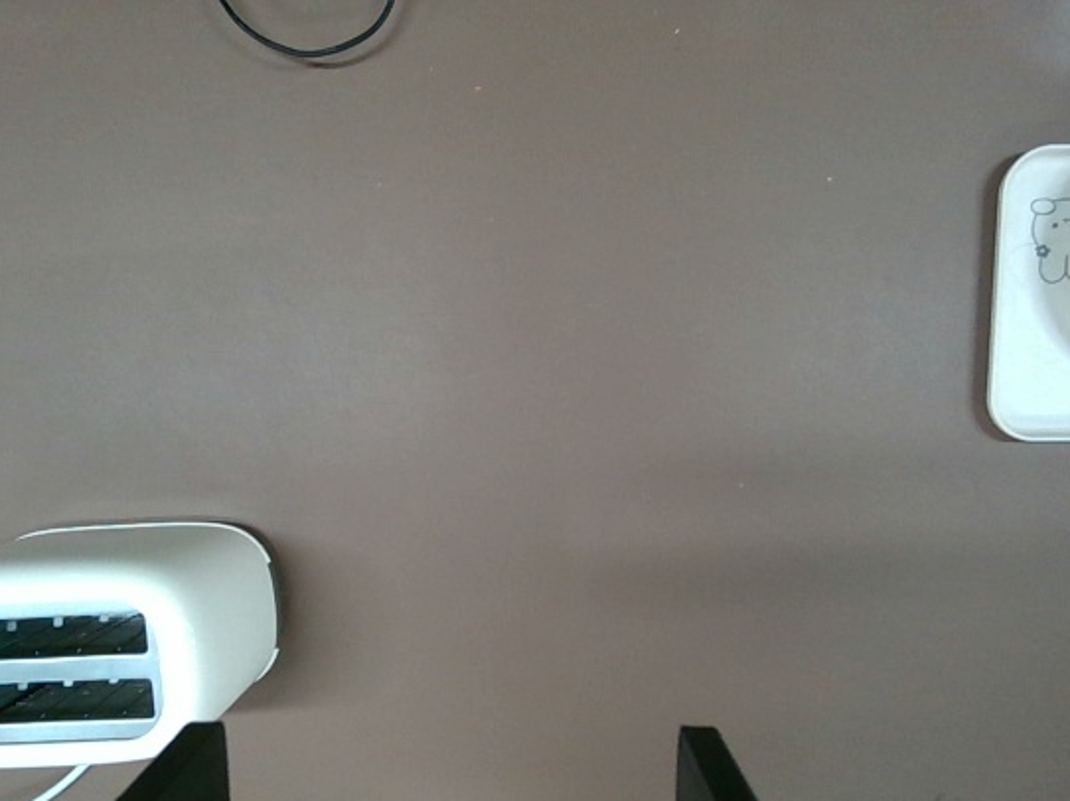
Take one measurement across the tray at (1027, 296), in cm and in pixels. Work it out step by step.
True size ≈ 22.3 cm
Edge pixels: (1056, 146), (1056, 440)
Size in pixels = 440 - 146 = 294 px
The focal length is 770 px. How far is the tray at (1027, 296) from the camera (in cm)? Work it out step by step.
Distance = focal length × true size / size in pixels = 770 × 22.3 / 294 = 58.4 cm
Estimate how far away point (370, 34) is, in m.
0.578
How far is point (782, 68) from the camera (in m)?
0.575
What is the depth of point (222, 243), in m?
0.595
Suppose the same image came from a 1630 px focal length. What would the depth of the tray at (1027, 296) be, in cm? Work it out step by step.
Distance = focal length × true size / size in pixels = 1630 × 22.3 / 294 = 123.6 cm
